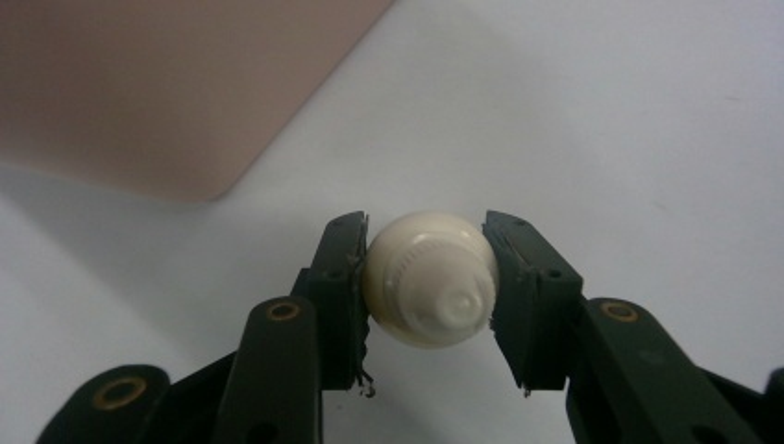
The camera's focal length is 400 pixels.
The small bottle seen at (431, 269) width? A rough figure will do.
3cm
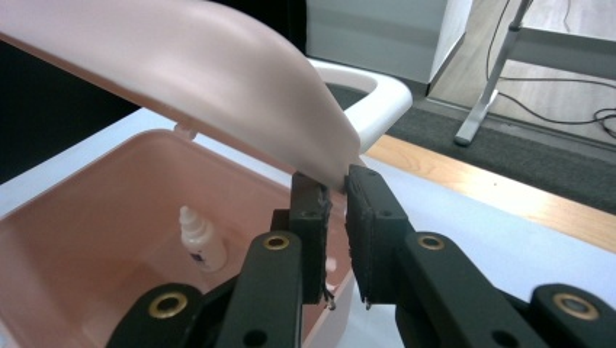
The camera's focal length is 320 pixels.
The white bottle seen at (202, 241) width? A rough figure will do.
3cm
